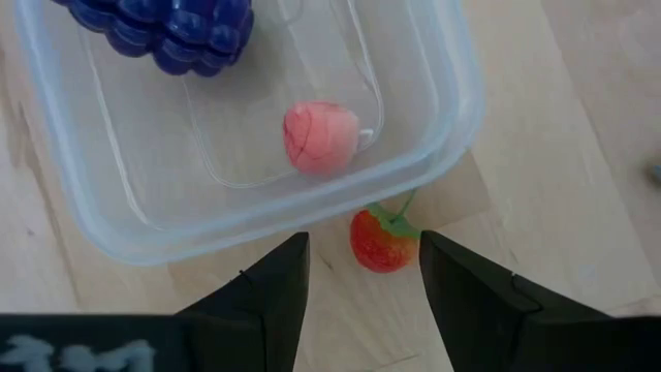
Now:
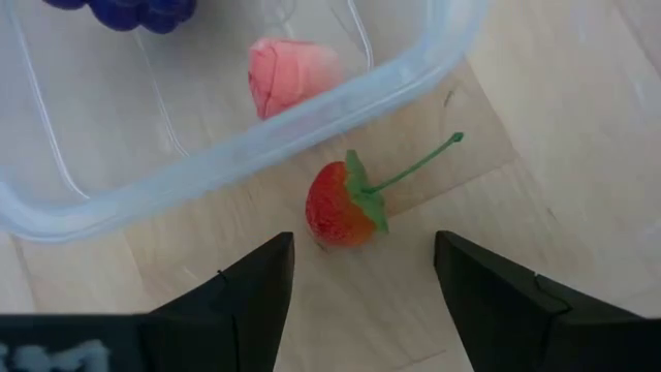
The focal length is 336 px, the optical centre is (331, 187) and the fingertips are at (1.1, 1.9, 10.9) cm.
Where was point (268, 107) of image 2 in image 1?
[299, 158]
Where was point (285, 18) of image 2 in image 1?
[312, 72]
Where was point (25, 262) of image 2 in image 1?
[68, 261]
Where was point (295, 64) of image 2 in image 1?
[326, 129]
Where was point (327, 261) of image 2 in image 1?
[332, 277]
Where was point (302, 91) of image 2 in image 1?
[329, 150]
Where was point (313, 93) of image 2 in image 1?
[339, 154]
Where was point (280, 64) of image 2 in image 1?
[314, 127]
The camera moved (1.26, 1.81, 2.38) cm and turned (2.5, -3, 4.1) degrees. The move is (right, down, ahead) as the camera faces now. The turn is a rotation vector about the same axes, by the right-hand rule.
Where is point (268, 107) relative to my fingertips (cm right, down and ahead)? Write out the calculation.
Match in image 1: (299, 158)
Lens distortion: small
With the camera's turn undone = (299, 158) rotated by (-2.5, 3, -4.1) degrees = (315, 175)
Shift in y = 175 − 107 = 68 px
Pixels from centre = 175 − 187 = -12 px
Depth = (focal length × move down − pixels from centre × move ahead) ÷ shift = (336 × 1.81 − (-12) × 2.38) ÷ 68 = (608.16 − (-28.56)) ÷ 68 = 636.72 ÷ 68 = 9.4 cm
Right of the camera = (x − centre x) × depth ÷ focal length = (268 − 331) × 9.4 ÷ 336 = -1.8 cm
Down from the camera = (y − centre y) × depth ÷ focal length = (107 − 187) × 9.4 ÷ 336 = -2.2 cm
Offset = (right, down, depth) − fingertips = (-1.8, -2.2, 9.4) − (1.1, 1.9, 10.9) = (-2.9, -4.1, -1.5) cm
Between the fingers? no
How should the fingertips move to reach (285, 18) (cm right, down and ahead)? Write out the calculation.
Match in image 1: (312, 72)
Lens distortion: small
With the camera's turn undone = (312, 72) rotated by (-2.5, 3, -4.1) degrees = (322, 89)
Shift in y = 89 − 18 = 71 px
Pixels from centre = 89 − 187 = -98 px
Depth = (focal length × move down − pixels from centre × move ahead) ÷ shift = (336 × 1.81 − (-98) × 2.38) ÷ 71 = (608.16 − (-233.24)) ÷ 71 = 841.4 ÷ 71 = 11.9 cm
Right of the camera = (x − centre x) × depth ÷ focal length = (285 − 331) × 11.9 ÷ 336 = -1.6 cm
Down from the camera = (y − centre y) × depth ÷ focal length = (18 − 187) × 11.9 ÷ 336 = -6.0 cm
Offset = (right, down, depth) − fingertips = (-1.6, -6.0, 11.9) − (1.1, 1.9, 10.9) = (-2.7, -7.9, 1.0) cm
Between the fingers? no
